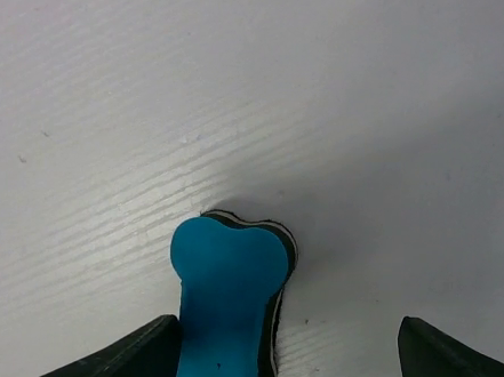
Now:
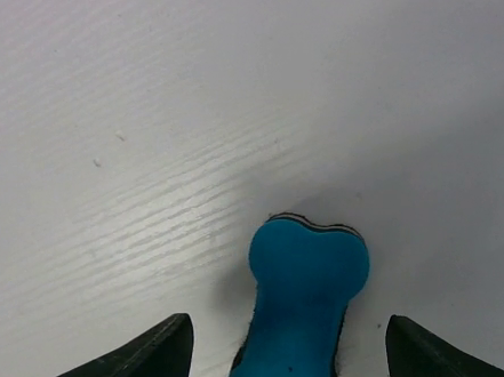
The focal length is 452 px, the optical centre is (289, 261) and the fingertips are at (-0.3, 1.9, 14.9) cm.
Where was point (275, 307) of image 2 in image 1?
[198, 303]
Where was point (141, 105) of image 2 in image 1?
[64, 100]
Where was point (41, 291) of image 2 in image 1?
out of view
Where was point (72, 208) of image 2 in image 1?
out of view
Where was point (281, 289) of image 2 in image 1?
[203, 286]
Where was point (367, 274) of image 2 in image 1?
[290, 271]
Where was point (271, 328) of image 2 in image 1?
[195, 325]
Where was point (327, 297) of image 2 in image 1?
[248, 294]
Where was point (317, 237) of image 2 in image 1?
[235, 233]
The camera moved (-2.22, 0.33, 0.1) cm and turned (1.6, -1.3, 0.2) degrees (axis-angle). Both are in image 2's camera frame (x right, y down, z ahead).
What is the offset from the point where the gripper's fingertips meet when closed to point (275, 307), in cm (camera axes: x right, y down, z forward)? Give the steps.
Match in image 1: (198, 303)
Lens distortion: small
With the camera's turn undone = (198, 303) rotated by (-1.6, 1.3, -0.2) degrees = (209, 316)
Shift in x = 209 - 275 = -66 px
Pixels from centre = 209 - 289 = -80 px
Depth = (focal length * move right - pixels from centre * move ahead) / shift = (452 * (-2.22) - (-80) * 0.1) / (-66) = (-1003.44 - (-8)) / (-66) = -995.44 / (-66) = 15.1 cm
Right of the camera = (x - centre x) * depth / focal length = (275 - 289) * 15.1 / 452 = -0.5 cm
Down from the camera = (y - centre y) * depth / focal length = (307 - 261) * 15.1 / 452 = 1.5 cm
Offset = (right, down, depth) - fingertips = (-0.5, 1.5, 15.1) - (-0.3, 1.9, 14.9) = (-0.2, -0.4, 0.2) cm
Would the fingertips close on that exact spot? yes
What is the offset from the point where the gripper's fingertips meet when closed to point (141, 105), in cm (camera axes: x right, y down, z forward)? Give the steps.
Match in image 1: (64, 100)
Lens distortion: small
With the camera's turn undone = (64, 100) rotated by (-1.6, 1.3, -0.2) degrees = (78, 116)
Shift in x = 78 - 141 = -63 px
Pixels from centre = 78 - 289 = -211 px
Depth = (focal length * move right - pixels from centre * move ahead) / shift = (452 * (-2.22) - (-211) * 0.1) / (-63) = (-1003.44 - (-21.1)) / (-63) = -982.34 / (-63) = 15.6 cm
Right of the camera = (x - centre x) * depth / focal length = (141 - 289) * 15.6 / 452 = -5.1 cm
Down from the camera = (y - centre y) * depth / focal length = (105 - 261) * 15.6 / 452 = -5.4 cm
Offset = (right, down, depth) - fingertips = (-5.1, -5.4, 15.6) - (-0.3, 1.9, 14.9) = (-4.8, -7.3, 0.7) cm
Would the fingertips close on that exact spot? no
